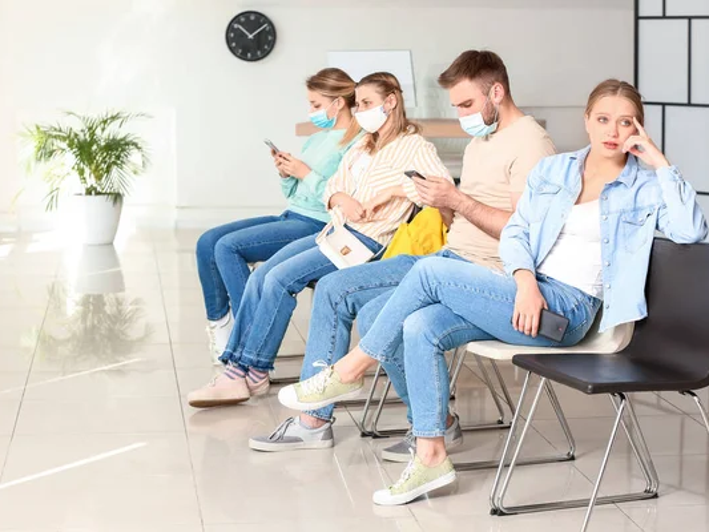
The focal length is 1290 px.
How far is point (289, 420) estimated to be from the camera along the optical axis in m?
3.79

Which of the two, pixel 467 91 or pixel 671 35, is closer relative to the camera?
pixel 467 91

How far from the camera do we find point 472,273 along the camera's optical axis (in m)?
3.24

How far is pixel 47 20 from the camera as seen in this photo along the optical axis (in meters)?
8.50

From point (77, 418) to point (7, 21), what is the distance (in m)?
5.07

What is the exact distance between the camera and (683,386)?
2921 millimetres

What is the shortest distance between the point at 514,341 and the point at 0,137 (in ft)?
20.1

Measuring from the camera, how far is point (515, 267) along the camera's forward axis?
10.6 ft

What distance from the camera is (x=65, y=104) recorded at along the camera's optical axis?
28.2 feet

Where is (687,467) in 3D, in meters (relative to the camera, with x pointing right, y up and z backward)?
(0.92, -0.56, -3.57)

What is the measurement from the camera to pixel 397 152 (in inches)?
159

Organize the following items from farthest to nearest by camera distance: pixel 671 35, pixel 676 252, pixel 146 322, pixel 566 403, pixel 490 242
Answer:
pixel 671 35, pixel 146 322, pixel 566 403, pixel 490 242, pixel 676 252

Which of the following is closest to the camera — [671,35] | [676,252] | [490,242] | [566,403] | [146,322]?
[676,252]

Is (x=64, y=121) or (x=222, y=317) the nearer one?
(x=222, y=317)

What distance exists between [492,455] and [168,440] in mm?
960

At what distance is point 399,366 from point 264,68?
541 centimetres

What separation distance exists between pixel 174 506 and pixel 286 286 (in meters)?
1.04

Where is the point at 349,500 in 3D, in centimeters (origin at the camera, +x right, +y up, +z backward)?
(-1, -60, -330)

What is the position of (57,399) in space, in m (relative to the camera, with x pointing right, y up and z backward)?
(-0.99, -0.45, -4.29)

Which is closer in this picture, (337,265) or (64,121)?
(337,265)

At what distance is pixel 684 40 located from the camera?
756cm

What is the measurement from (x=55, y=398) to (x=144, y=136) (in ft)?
15.3

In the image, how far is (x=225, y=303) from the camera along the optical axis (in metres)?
4.80
